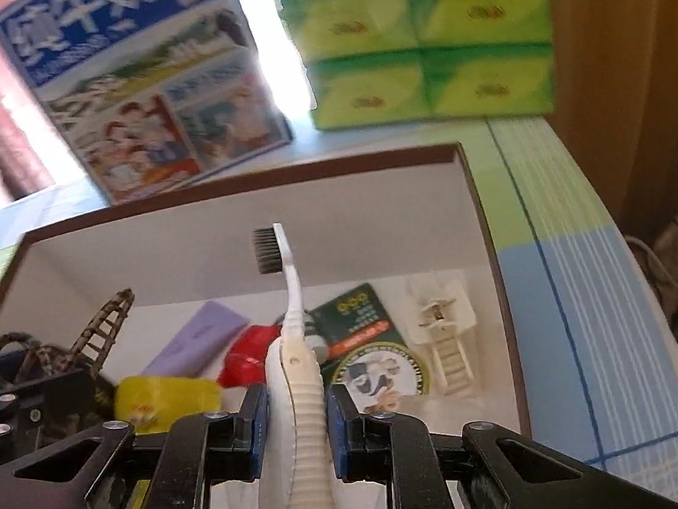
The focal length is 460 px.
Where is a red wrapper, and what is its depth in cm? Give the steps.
Location: (249, 361)
Edges: (239, 386), (257, 325)
Size in the image = sqrt((257 - 239)^2 + (386 - 325)^2) = 64 px
Actual size: about 4.3 cm
Depth = focal length * actual size / size in the image = 460 * 4.3 / 64 = 30.9 cm
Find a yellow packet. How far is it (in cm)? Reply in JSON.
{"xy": [167, 398], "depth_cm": 30.2}
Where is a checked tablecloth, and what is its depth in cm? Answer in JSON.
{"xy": [602, 304], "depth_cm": 27.3}
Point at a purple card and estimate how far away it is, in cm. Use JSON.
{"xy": [200, 334], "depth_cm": 34.8}
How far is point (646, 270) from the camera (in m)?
0.591
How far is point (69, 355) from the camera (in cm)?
18.9
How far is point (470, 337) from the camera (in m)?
0.253
